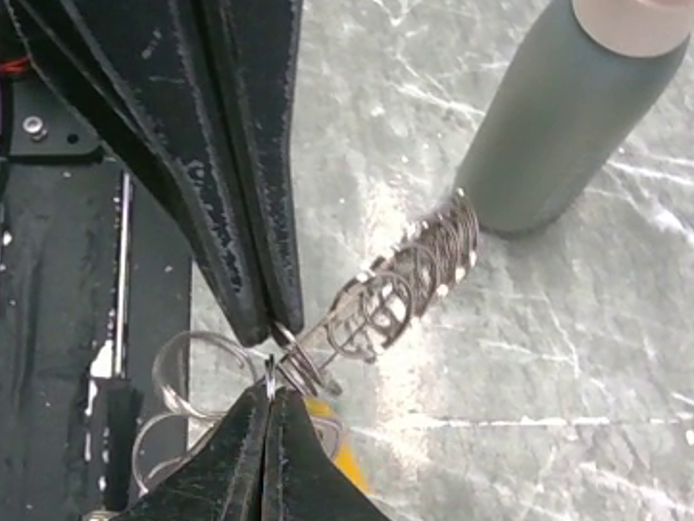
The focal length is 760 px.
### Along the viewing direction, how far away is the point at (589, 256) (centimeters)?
42.2 centimeters.

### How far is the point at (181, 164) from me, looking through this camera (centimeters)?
12.0 centimeters.

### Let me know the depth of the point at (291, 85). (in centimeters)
12.2 centimeters.

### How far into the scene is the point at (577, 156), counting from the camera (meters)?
0.341 meters.

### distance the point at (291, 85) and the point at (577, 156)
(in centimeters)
24.5 centimeters.

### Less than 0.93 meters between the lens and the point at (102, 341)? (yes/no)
Yes.

